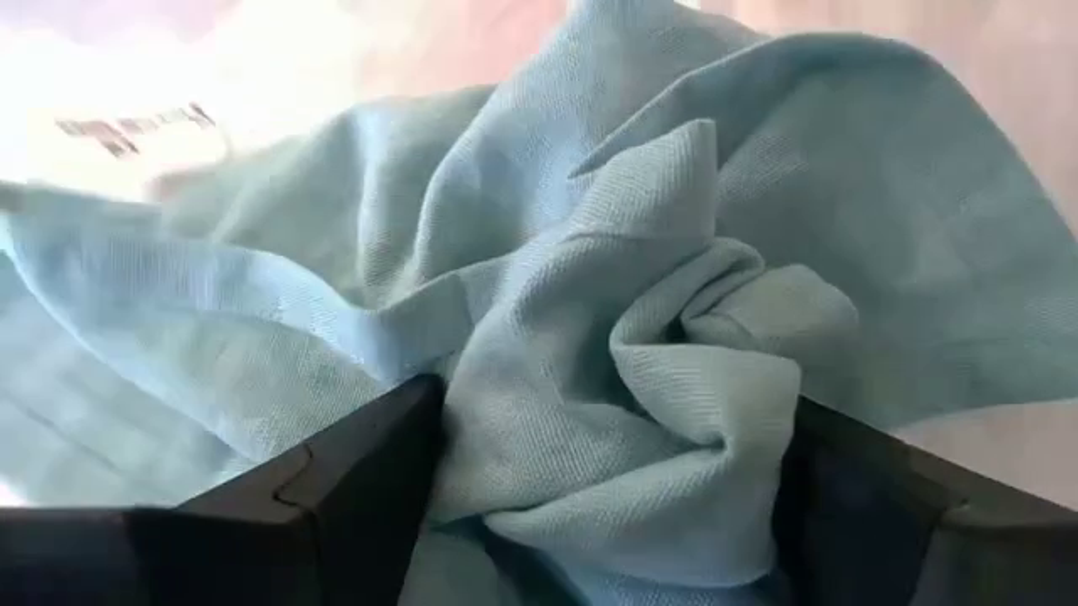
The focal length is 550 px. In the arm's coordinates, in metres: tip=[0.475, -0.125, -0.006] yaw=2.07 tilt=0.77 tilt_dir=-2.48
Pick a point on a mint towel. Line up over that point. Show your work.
Mint towel: pixel (676, 388)
Where the gripper would land: (593, 403)
Gap right in the picture ≈ 0.013 m
Gap up in the picture ≈ -0.005 m (measured in the arm's xy plane; from this camera angle, the point appears above the landing spot)
Picture right, in the arm's axes = (cos(yaw), sin(yaw)) = (cos(2.07), sin(2.07)) = (-0.479, 0.878)
Picture up, in the arm's axes = (-sin(yaw), cos(yaw)) = (-0.878, -0.479)
Move = gap right · picture right + gap up · picture up = 0.013 · (-0.479, 0.878) + (-0.005) · (-0.878, -0.479) = (-0.002, 0.014) m
Target = tip + move = (0.475, -0.125) + (-0.002, 0.014) = (0.473, -0.111) m
Length of the move = √((-0.002)² + 0.014²) = 0.014 m
Lined up before moving (within 0.02 m)? 0.014 < 0.02, so yes
